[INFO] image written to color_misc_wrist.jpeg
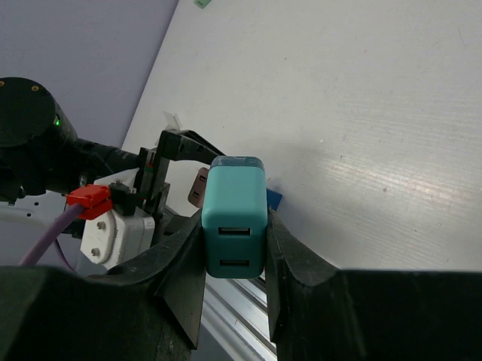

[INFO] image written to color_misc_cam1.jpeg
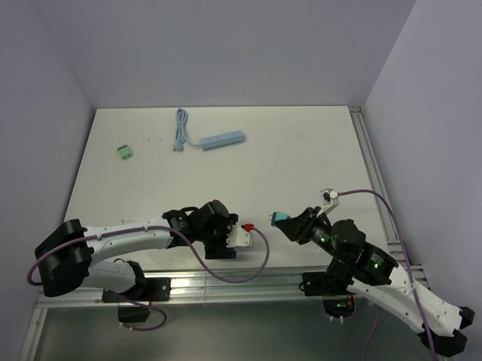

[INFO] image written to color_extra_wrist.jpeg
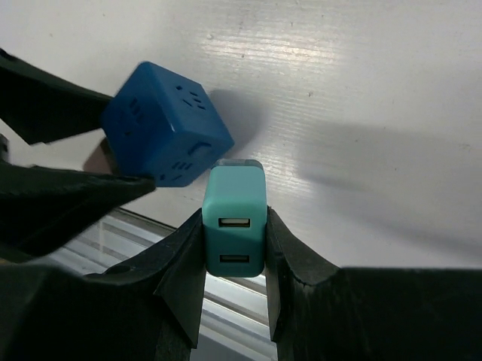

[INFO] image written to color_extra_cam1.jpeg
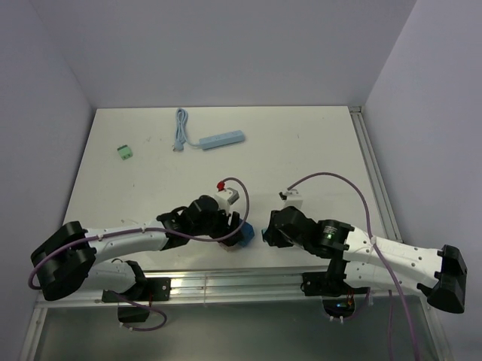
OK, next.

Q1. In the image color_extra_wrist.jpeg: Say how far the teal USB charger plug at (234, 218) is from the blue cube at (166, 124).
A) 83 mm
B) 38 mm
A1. A) 83 mm

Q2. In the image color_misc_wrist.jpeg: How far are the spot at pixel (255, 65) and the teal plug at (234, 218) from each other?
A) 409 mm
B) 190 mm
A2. A) 409 mm

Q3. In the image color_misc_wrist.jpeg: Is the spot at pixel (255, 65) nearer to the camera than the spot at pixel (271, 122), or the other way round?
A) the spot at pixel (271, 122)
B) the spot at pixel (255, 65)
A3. A) the spot at pixel (271, 122)

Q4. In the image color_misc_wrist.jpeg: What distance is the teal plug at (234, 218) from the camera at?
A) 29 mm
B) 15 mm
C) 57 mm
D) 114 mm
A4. D) 114 mm

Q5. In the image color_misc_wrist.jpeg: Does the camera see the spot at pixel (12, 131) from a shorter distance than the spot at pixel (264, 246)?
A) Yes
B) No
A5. B) No

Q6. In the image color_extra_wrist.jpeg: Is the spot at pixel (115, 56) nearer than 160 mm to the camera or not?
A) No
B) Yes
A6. A) No

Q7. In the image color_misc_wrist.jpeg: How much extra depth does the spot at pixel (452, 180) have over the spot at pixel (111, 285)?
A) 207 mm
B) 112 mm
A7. A) 207 mm

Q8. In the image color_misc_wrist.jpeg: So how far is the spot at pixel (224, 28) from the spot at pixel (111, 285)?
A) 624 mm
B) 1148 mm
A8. A) 624 mm

